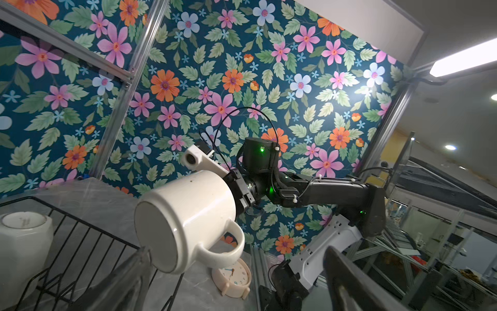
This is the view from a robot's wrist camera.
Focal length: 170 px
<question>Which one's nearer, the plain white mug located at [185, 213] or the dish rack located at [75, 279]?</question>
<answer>the plain white mug</answer>
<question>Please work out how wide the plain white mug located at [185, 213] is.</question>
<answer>approx. 0.107 metres</answer>
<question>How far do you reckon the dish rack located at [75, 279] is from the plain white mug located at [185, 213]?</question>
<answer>approx. 0.388 metres</answer>
